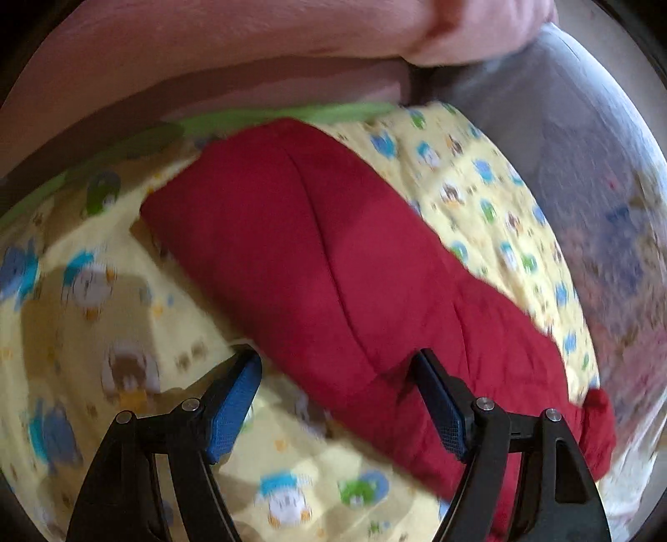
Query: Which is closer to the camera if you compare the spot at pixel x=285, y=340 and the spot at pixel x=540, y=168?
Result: the spot at pixel x=285, y=340
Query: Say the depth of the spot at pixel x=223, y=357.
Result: 11.4 centimetres
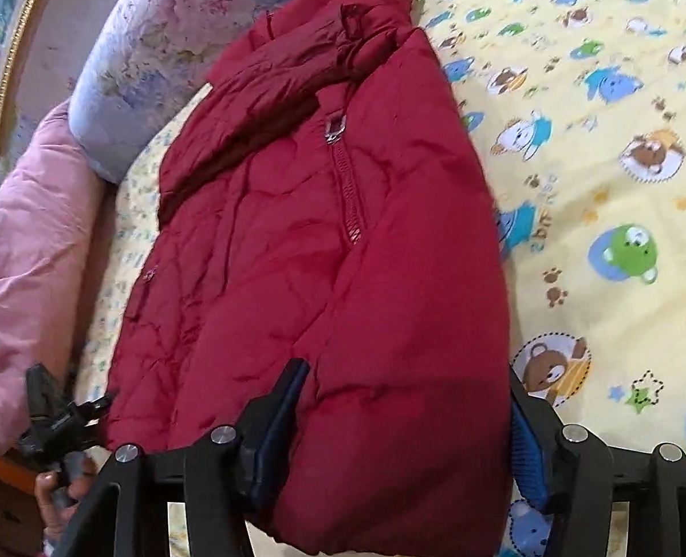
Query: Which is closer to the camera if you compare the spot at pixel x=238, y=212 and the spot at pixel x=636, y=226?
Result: the spot at pixel x=636, y=226
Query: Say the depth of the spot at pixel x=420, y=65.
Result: 19.7 centimetres
